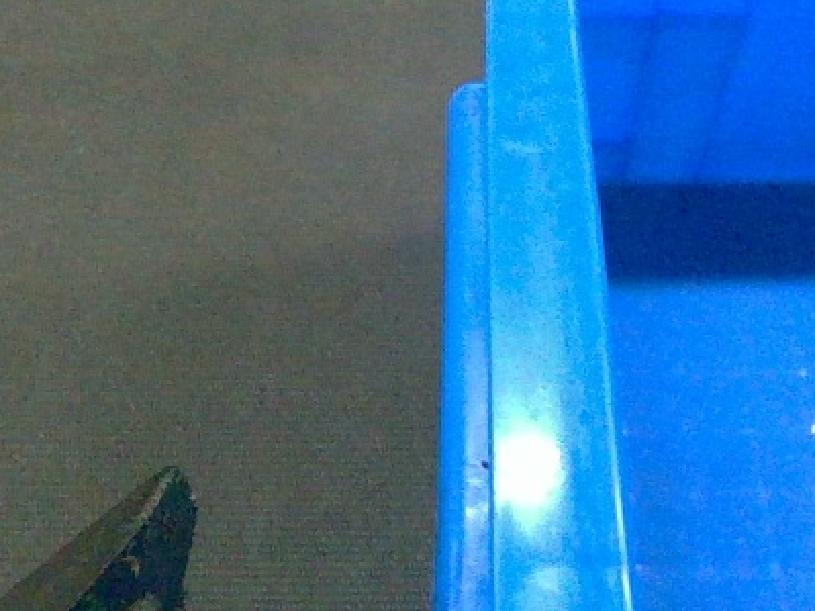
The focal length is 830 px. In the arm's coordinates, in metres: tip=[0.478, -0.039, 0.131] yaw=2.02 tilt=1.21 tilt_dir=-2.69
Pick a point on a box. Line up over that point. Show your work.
Box: at (783, 421)
Spot straight below the gripper: (545, 503)
Gap right in the picture ~ 0.092 m
Gap up in the picture ~ 0.100 m
Picture right, in the arm's axes = (cos(yaw), sin(yaw)) = (cos(2.02), sin(2.02)) = (-0.434, 0.901)
Picture up, in the arm's axes = (-sin(yaw), cos(yaw)) = (-0.901, -0.434)
Move = gap right * picture right + gap up * picture up = 0.092 * (-0.434, 0.901) + 0.100 * (-0.901, -0.434) = (-0.130, 0.039) m
New position = tip + move = (0.478, -0.039) + (-0.130, 0.039) = (0.348, 0.000) m
Length of the move = sqrt((-0.130)**2 + 0.039**2) = 0.136 m
Lined up already (within 0.02 m)? 0.136 >= 0.02, so no
